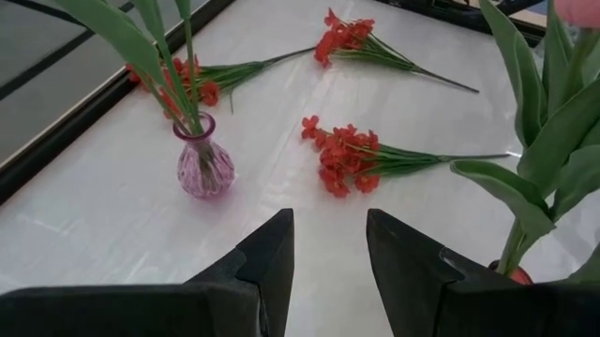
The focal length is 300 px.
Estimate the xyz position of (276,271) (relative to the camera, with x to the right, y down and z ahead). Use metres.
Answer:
(-0.006, 0.024, 0.071)

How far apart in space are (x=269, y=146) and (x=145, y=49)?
25.8cm

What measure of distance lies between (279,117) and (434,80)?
0.297m

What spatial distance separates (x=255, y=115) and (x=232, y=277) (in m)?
0.397

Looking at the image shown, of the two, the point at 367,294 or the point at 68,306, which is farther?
the point at 367,294

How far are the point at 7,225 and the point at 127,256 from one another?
132 millimetres

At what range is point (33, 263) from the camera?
0.295 m

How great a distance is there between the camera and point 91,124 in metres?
0.394

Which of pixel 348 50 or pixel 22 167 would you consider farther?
pixel 348 50

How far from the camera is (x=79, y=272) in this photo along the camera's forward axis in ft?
0.967

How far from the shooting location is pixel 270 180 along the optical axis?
0.381 metres

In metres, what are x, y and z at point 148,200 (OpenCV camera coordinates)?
(-0.177, 0.034, 0.346)

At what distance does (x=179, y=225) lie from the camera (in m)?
0.334

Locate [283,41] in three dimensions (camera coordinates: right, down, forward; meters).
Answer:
(-0.035, -0.236, 0.550)

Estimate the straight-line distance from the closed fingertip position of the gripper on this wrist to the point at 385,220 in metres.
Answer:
0.023

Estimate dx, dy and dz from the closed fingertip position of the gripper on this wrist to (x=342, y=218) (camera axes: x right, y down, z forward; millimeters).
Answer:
(37, 37, 253)

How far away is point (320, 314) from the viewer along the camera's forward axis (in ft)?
0.983

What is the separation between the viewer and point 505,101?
530 mm

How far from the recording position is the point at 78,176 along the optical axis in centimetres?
35.3

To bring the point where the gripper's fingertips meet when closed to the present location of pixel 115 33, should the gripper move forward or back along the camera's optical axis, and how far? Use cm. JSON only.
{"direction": "forward", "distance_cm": 3.4}

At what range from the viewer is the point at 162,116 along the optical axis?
0.418 m

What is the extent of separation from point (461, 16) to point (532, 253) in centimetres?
53.2

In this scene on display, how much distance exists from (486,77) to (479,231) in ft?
1.110

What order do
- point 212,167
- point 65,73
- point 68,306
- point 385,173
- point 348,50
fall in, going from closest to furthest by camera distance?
point 68,306 < point 212,167 < point 385,173 < point 348,50 < point 65,73

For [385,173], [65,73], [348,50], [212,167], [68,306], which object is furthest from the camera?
[65,73]

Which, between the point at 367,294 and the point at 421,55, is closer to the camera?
the point at 367,294

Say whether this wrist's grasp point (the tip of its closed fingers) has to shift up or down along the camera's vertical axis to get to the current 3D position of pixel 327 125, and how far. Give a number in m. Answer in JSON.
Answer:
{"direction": "up", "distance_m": 0.086}
